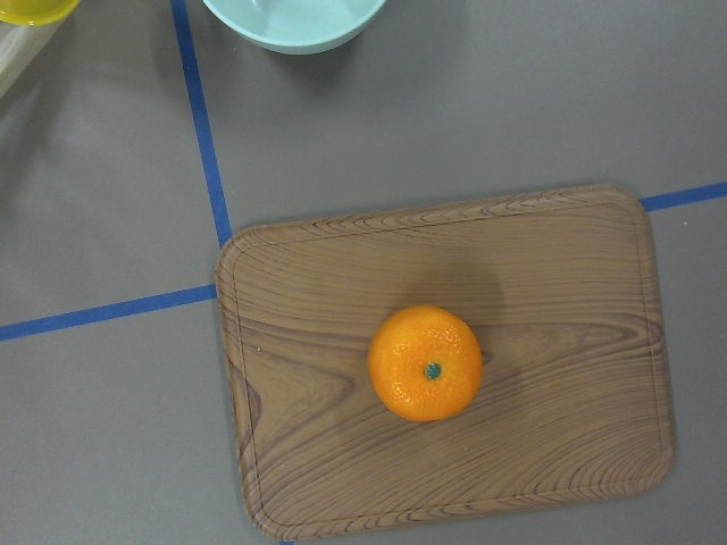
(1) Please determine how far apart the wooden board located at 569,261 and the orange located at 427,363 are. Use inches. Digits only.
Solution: 5.2
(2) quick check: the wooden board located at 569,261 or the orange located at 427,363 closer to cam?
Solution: orange
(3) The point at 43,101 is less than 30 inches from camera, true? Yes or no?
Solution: yes
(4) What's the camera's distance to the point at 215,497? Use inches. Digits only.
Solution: 14.2
